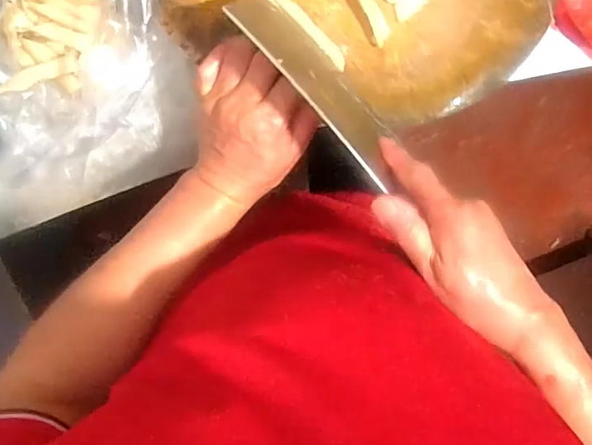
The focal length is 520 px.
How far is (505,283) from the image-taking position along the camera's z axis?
0.320m

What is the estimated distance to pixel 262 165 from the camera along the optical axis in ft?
1.331

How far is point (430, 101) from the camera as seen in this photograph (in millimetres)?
436

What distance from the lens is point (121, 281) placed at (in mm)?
372

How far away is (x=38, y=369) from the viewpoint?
0.319 meters
